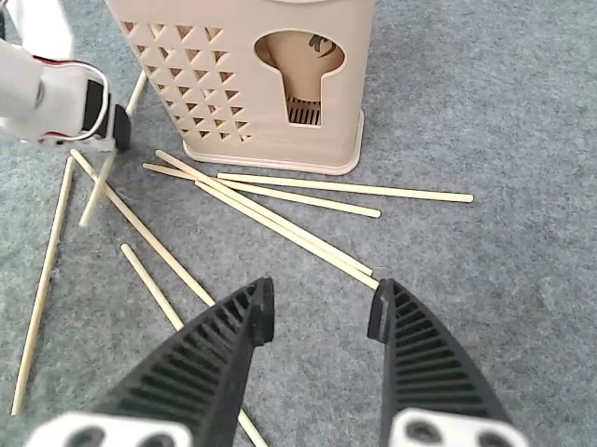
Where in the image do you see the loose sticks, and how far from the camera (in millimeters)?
[281, 219], 313 millimeters

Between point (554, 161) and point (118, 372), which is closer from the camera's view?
point (118, 372)

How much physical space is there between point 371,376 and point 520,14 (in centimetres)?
36.0

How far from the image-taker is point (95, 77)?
26.3cm

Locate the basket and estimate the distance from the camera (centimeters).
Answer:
(233,83), 25.5 centimeters

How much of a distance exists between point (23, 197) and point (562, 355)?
405 millimetres

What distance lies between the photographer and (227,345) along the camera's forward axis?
0.103 metres

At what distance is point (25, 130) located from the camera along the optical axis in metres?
0.244

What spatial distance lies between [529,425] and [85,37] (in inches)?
19.14

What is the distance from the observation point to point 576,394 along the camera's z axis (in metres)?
0.257

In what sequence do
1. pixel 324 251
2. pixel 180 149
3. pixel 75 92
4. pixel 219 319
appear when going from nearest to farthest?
1. pixel 219 319
2. pixel 75 92
3. pixel 324 251
4. pixel 180 149

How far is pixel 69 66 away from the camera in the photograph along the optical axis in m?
0.248

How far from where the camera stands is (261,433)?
0.839ft

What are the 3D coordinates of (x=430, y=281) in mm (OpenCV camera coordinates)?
(85, 40, 291)

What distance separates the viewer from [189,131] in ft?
1.023

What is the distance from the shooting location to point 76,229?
320mm

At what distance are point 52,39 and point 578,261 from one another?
1.218ft

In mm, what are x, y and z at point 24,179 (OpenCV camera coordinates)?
(-229, -36, 341)

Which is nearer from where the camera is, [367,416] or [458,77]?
[367,416]
